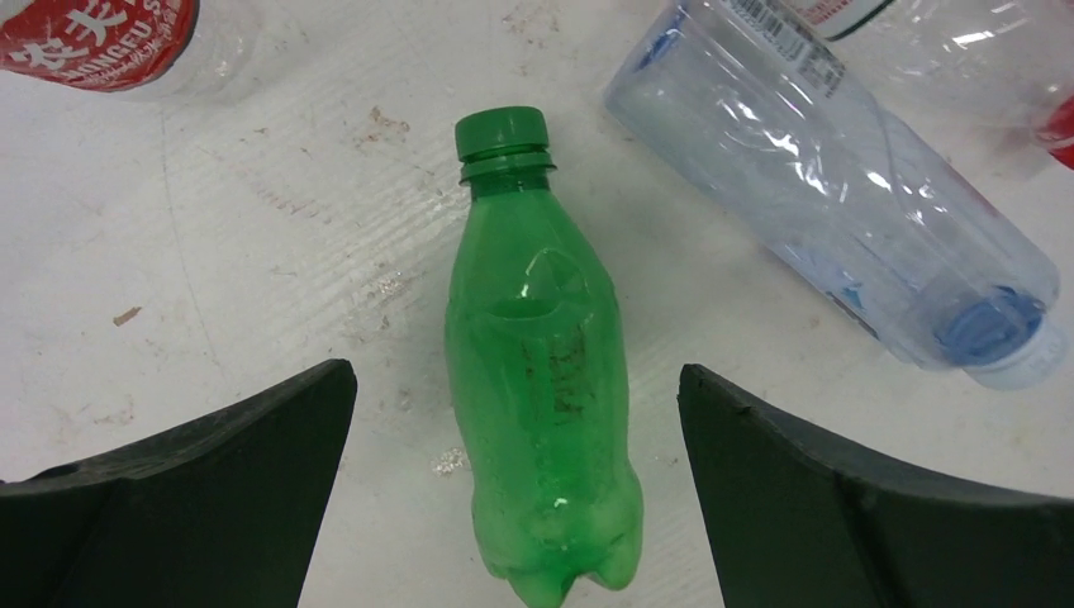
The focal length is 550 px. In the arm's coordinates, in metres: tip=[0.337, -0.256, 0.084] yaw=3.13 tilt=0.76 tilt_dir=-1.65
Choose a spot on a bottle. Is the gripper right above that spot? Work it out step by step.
Bottle: at (531, 329)
Going straight down, the gripper lands at: (514, 363)
Error right in the picture ≈ 0.005 m
Error up in the picture ≈ 0.010 m
Picture right, in the arm's axes = (cos(yaw), sin(yaw)) = (cos(3.13), sin(3.13)) = (-1.000, 0.012)
Picture up, in the arm's axes = (-sin(yaw), cos(yaw)) = (-0.012, -1.000)
Move = error right · picture right + error up · picture up = 0.005 · (-1.000, 0.012) + 0.010 · (-0.012, -1.000) = (-0.005, -0.010) m
Goal = tip + move = (0.337, -0.256) + (-0.005, -0.010) = (0.332, -0.266) m
Distance to move = √((-0.005)² + (-0.010)²) = 0.011 m
Lined up (within 0.02 m)? 0.011 < 0.02, so yes
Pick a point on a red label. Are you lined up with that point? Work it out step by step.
Red label: at (99, 44)
Going straight down, the gripper lands at: (514, 363)
Error right in the picture ≈ -0.103 m
Error up in the picture ≈ 0.083 m
Picture right, in the arm's axes = (cos(yaw), sin(yaw)) = (cos(3.13), sin(3.13)) = (-1.000, 0.012)
Picture up, in the arm's axes = (-sin(yaw), cos(yaw)) = (-0.012, -1.000)
Move = error right · picture right + error up · picture up = -0.103 · (-1.000, 0.012) + 0.083 · (-0.012, -1.000) = (0.102, -0.084) m
Goal = tip + move = (0.337, -0.256) + (0.102, -0.084) = (0.439, -0.340) m
Distance to move = √(0.102² + (-0.084)²) = 0.132 m
Lined up (within 0.02 m)? 0.132 ≥ 0.02, so no
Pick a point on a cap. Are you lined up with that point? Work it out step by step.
Cap: at (1027, 366)
Going straight down, the gripper lands at: (514, 363)
Error right in the picture ≈ 0.176 m
Error up in the picture ≈ -0.006 m
Picture right, in the arm's axes = (cos(yaw), sin(yaw)) = (cos(3.13), sin(3.13)) = (-1.000, 0.012)
Picture up, in the arm's axes = (-sin(yaw), cos(yaw)) = (-0.012, -1.000)
Move = error right · picture right + error up · picture up = 0.176 · (-1.000, 0.012) + (-0.006) · (-0.012, -1.000) = (-0.176, 0.008) m
Goal = tip + move = (0.337, -0.256) + (-0.176, 0.008) = (0.161, -0.248) m
Distance to move = √((-0.176)² + 0.008²) = 0.176 m
Lined up (within 0.02 m)? 0.176 ≥ 0.02, so no
